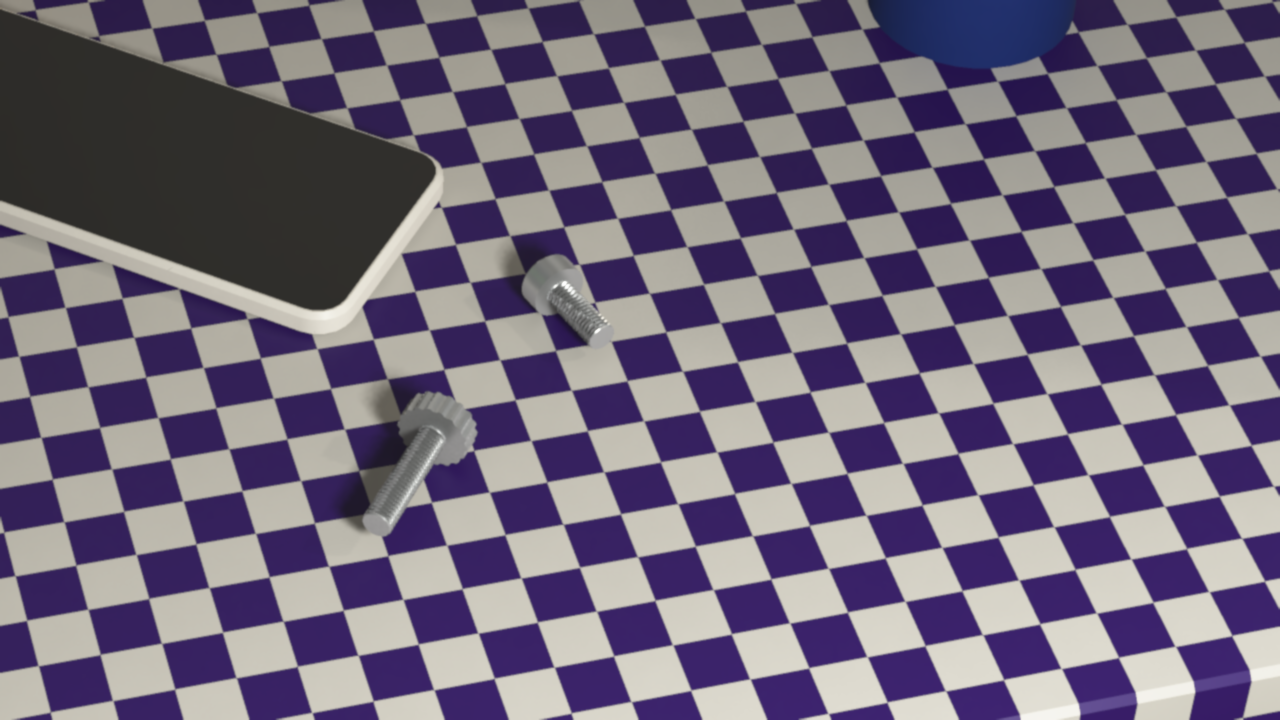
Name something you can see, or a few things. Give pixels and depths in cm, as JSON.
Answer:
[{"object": "bolt", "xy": [428, 444], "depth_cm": 106.4}]

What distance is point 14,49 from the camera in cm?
117.0

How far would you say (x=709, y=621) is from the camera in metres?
1.044

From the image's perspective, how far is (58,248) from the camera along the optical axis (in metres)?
1.126

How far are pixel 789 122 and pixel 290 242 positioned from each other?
150mm

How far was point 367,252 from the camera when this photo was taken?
3.672ft

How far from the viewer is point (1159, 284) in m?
1.139

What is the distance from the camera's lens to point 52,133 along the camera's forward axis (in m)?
1.146

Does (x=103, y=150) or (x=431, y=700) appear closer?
(x=431, y=700)

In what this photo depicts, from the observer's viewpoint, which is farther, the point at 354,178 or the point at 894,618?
the point at 354,178

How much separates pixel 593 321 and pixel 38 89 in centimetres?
17.5

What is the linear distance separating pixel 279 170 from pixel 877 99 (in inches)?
6.76

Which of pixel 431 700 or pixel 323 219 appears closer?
pixel 431 700

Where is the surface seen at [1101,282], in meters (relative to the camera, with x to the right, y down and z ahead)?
(0.124, -0.021, 1.138)

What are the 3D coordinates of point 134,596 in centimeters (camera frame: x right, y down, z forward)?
(-12.4, 5.8, 103.9)

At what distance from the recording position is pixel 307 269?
111.3cm

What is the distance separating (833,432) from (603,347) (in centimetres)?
6.6

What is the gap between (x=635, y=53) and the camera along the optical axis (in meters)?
1.195
